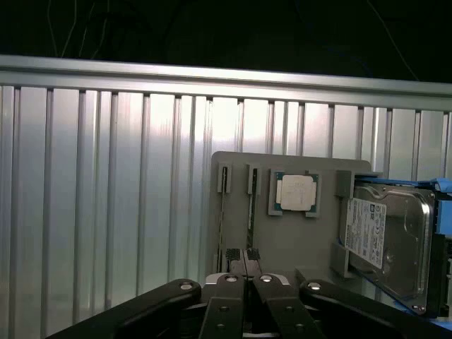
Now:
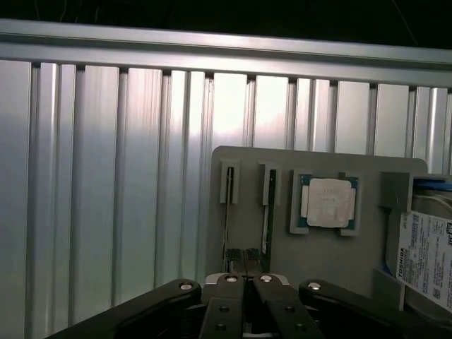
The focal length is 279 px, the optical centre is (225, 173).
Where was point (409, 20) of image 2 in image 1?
out of view
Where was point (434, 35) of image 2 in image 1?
out of view
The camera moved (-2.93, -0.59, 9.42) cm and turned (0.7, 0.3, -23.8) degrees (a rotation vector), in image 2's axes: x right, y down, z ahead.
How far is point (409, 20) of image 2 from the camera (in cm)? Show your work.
Same point in image 1: out of view, so can't triangulate
Depth ≈ 108.2 cm
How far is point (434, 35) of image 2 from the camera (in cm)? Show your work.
Same point in image 1: out of view, so can't triangulate
Depth ≈ 108.9 cm
